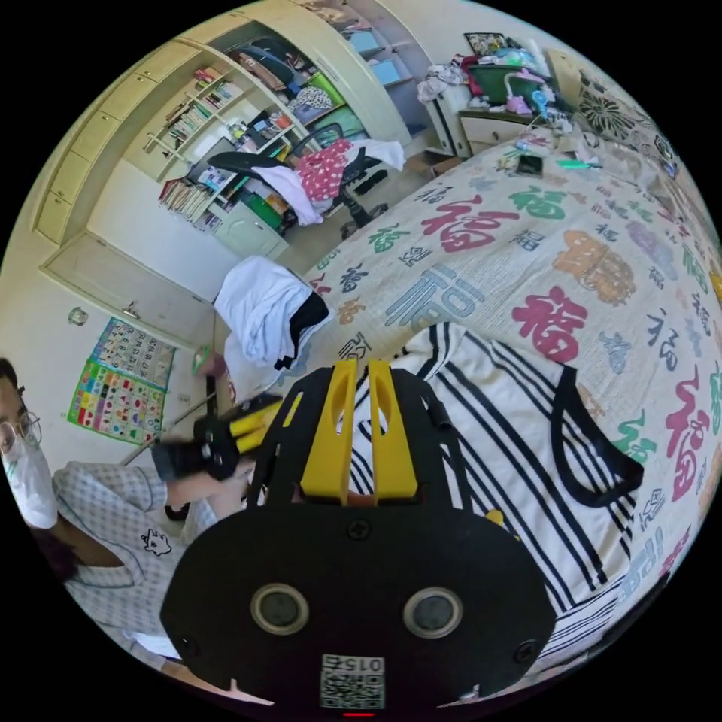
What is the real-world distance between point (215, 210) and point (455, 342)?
8.287ft

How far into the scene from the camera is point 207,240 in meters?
1.972

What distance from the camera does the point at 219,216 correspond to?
60.46 inches

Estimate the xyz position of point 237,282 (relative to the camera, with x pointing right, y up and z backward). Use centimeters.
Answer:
(-34.4, 24.3, -50.1)

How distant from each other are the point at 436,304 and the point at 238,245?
2.417 meters

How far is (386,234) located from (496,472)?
2.240ft

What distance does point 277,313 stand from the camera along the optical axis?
44.9cm

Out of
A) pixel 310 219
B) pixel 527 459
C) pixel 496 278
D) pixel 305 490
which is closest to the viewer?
pixel 305 490

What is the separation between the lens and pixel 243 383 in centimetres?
61.5

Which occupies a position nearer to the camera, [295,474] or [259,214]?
[295,474]

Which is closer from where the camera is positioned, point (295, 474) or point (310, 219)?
point (295, 474)

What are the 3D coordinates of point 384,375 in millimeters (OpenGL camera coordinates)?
(12, -3, -105)

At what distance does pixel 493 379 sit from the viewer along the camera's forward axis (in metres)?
0.312

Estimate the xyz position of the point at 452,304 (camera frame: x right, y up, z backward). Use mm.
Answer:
(189, 136, -404)

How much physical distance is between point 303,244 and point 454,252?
6.616 feet

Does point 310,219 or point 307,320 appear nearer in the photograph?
point 307,320

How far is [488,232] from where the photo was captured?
0.414m

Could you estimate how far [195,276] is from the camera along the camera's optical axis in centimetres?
224.9

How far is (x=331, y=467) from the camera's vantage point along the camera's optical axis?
66 millimetres

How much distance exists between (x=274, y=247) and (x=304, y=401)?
2627 mm

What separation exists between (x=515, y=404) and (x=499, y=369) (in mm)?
64

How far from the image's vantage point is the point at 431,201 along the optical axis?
560 mm

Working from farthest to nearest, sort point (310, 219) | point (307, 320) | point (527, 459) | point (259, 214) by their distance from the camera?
point (259, 214) > point (310, 219) > point (307, 320) > point (527, 459)
